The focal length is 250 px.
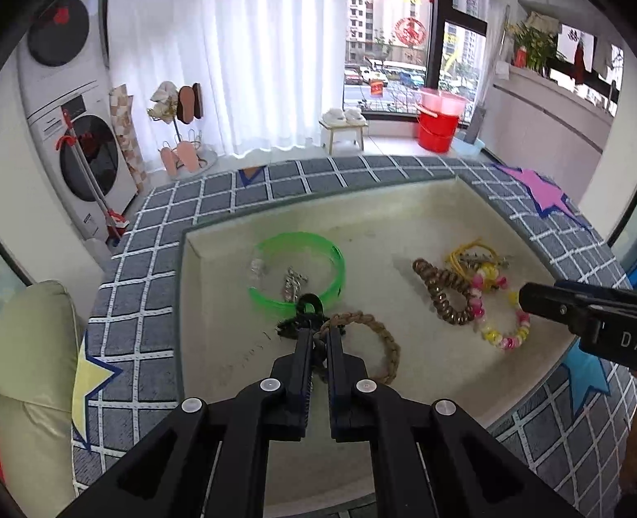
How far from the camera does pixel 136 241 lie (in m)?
0.232

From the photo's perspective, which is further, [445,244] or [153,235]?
[153,235]

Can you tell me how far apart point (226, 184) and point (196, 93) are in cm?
141.4

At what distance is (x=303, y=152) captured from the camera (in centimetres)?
160.2

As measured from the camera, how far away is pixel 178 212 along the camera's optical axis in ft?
0.864

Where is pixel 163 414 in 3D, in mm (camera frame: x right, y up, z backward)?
(-104, -102, -122)

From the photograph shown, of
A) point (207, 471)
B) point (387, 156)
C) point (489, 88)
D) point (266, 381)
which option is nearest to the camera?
point (207, 471)

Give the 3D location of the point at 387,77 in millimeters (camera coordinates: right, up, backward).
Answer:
(507, 1358, -1481)

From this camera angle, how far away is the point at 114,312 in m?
0.172

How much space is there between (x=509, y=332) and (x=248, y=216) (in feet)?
0.764

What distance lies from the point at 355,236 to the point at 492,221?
147 mm

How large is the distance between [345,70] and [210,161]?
1.138 metres

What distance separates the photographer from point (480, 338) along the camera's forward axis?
15.1cm

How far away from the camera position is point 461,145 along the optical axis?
1.602m

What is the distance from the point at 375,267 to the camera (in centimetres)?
19.8

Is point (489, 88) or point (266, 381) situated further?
point (489, 88)

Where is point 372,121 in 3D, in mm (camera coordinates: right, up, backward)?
(401, 1033, -1680)

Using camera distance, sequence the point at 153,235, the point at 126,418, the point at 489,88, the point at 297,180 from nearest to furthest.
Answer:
the point at 126,418
the point at 153,235
the point at 297,180
the point at 489,88

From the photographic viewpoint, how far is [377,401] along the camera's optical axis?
0.067m

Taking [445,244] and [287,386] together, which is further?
[445,244]

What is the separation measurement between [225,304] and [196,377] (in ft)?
0.207

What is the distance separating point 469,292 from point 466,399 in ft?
0.248

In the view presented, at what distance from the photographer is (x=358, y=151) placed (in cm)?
158.0
